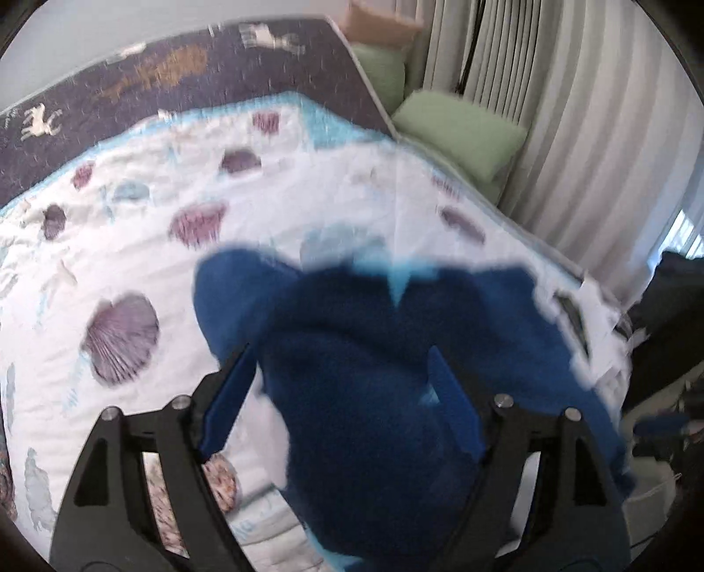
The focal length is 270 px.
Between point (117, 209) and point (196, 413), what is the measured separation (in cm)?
61.7

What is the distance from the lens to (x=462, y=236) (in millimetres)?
432

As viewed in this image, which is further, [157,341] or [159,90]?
[159,90]

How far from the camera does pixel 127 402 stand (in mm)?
153

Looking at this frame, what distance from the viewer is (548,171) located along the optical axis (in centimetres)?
78.5

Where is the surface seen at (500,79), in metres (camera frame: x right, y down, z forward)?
(0.645, -0.804, 0.735)

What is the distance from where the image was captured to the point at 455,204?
542 millimetres

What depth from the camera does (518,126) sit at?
0.694 metres

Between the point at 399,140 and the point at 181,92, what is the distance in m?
0.765

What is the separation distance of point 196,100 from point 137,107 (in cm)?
20.1

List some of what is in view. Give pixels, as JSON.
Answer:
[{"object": "blue fleece garment", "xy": [396, 351]}, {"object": "curtains", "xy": [585, 145]}]

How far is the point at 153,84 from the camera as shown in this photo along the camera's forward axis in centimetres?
54.9

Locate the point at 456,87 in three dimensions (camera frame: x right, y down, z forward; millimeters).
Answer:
(539, -888, 952)

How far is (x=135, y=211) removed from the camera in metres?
0.448

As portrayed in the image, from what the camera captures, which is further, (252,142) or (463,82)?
(463,82)

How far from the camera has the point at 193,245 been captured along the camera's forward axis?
0.301 meters

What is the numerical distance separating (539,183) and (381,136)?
2.225 feet

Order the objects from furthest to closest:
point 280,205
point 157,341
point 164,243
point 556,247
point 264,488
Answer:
point 556,247 > point 280,205 > point 164,243 > point 157,341 > point 264,488
